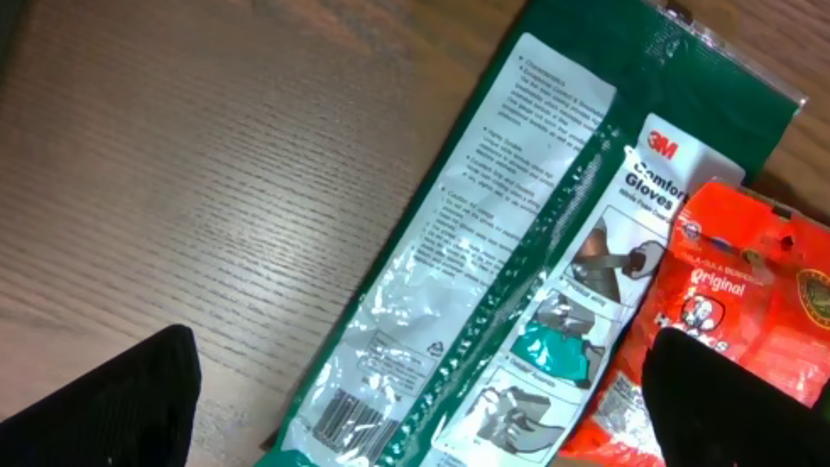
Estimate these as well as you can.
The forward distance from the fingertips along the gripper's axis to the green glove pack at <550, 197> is 0.15 m.
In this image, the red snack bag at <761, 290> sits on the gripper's right.
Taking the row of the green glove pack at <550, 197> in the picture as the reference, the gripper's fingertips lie below it.
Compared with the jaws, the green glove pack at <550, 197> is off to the right.
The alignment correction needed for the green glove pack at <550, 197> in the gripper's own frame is 0.06 m to the right and 0.05 m down.
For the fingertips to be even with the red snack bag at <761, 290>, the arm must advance 0.13 m.
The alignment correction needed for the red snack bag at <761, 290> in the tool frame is 0.16 m to the right and 0.09 m down.
